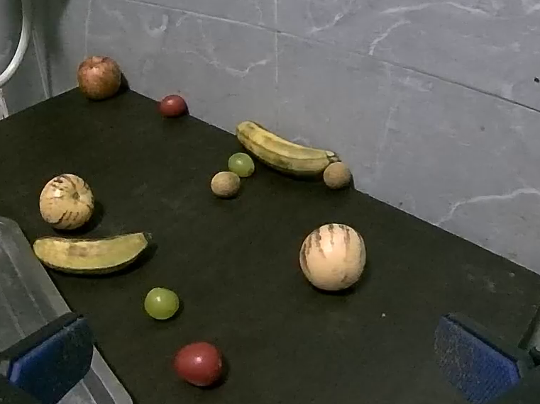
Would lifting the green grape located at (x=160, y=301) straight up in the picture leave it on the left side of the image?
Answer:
yes
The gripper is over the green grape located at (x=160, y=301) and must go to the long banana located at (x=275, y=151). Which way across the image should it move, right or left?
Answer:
right
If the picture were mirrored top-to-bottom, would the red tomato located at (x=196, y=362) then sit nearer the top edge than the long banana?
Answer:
yes
